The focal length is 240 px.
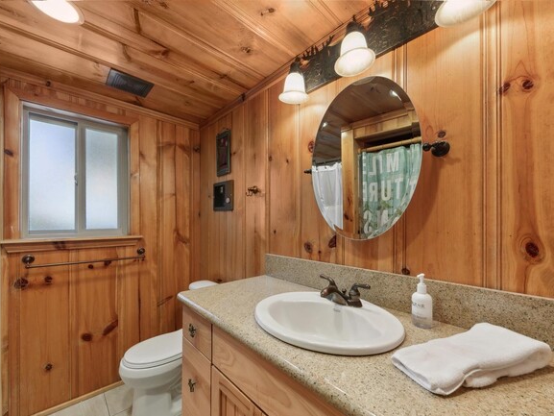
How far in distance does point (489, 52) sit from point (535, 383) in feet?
2.89

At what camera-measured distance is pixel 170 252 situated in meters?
2.10

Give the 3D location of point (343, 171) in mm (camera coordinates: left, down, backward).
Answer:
(-308, -168, -1121)

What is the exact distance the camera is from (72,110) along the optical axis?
1.69 meters

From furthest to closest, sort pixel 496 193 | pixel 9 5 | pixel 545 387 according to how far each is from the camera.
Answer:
1. pixel 9 5
2. pixel 496 193
3. pixel 545 387

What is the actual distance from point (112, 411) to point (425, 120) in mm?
2365

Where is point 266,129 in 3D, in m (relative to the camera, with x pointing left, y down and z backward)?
(0.07, -0.50, -1.56)

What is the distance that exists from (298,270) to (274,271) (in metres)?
0.20

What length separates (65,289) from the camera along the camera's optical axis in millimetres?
1629

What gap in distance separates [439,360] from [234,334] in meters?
0.54

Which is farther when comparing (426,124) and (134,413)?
(134,413)

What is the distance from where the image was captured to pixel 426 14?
0.86 metres

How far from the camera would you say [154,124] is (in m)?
2.04

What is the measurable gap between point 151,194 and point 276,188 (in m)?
1.15

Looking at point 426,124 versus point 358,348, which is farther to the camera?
point 426,124

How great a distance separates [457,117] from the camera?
794 millimetres

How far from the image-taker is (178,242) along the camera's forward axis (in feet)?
7.08

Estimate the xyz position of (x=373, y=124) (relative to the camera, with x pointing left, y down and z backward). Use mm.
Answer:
(-406, -348, -1011)

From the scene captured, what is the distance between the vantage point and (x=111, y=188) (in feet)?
6.40

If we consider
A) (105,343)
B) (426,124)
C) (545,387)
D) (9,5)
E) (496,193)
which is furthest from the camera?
(105,343)

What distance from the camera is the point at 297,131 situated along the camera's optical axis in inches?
53.6

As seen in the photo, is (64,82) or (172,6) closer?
(172,6)

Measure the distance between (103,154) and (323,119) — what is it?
1727 mm
